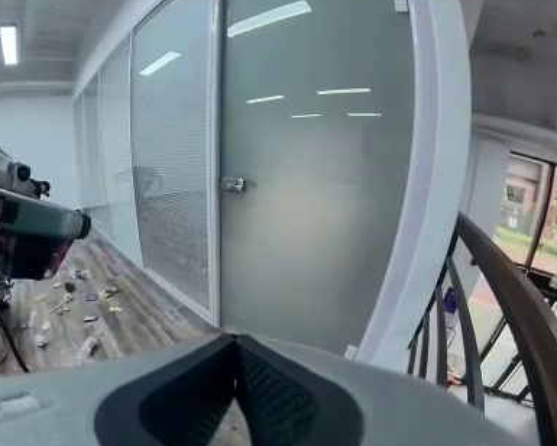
am i right that the spot at (310, 34) is further from camera than the spot at (235, 168)
Return a boolean.
False

how far away is the spot at (363, 307) from the camera in this shot
About 85.8 centimeters.

Would you say the spot at (132, 128) lies more than 300 centimeters from where the camera is? Return a boolean.
False

How much farther from the camera is the spot at (177, 199) than the spot at (229, 225)?
About 18.2 centimeters.

is the spot at (185, 327) closer than 63 centimeters to the camera
Return a boolean.
False

Find the real distance, not the image one, between the spot at (235, 168) and the spot at (185, 327).
About 113.7 centimeters.

